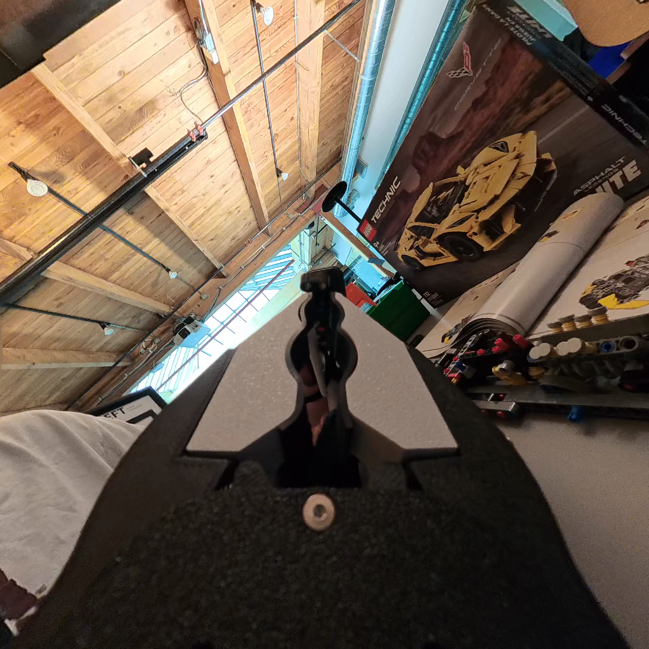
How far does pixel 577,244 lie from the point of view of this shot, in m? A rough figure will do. 0.26 m.
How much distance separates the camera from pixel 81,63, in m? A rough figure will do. 1.94 m.
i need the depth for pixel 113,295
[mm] 3492 mm.
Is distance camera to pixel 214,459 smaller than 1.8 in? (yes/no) No.
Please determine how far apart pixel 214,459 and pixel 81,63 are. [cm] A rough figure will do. 316 cm.
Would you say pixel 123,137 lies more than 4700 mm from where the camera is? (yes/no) No.
